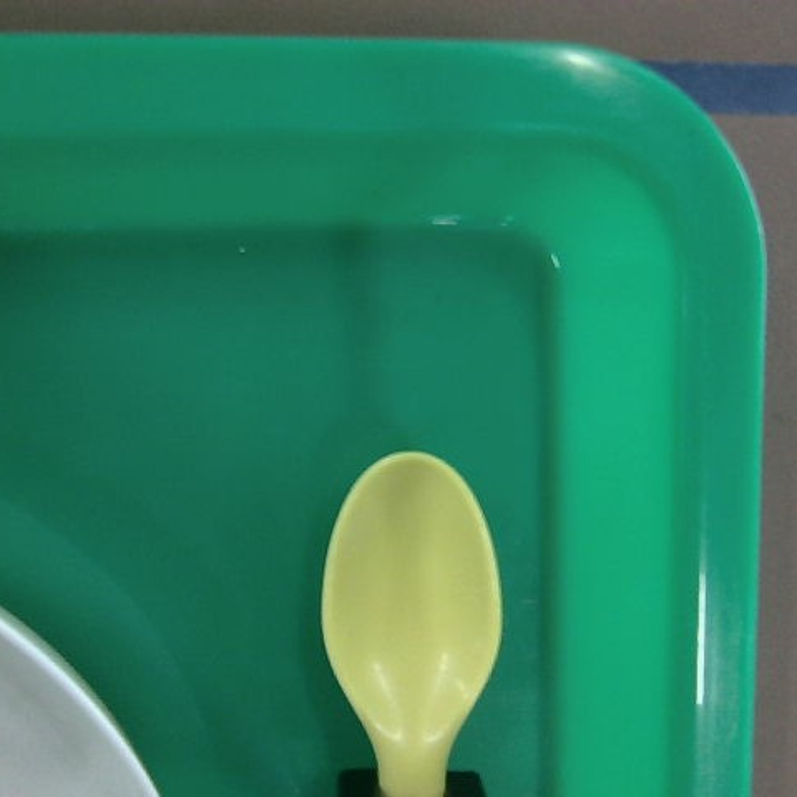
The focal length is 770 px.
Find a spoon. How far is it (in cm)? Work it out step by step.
Position in the image: (412, 615)
Edges: (322, 624), (500, 624)
Span in the image = 500 − 322 = 178 px
Real span ≈ 3.3 cm
Distance from the camera = focal length × real span / span in the image = 770 × 3.3 / 178 = 14.3 cm
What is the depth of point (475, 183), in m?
0.141
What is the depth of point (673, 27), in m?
0.152
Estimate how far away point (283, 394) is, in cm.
15.0
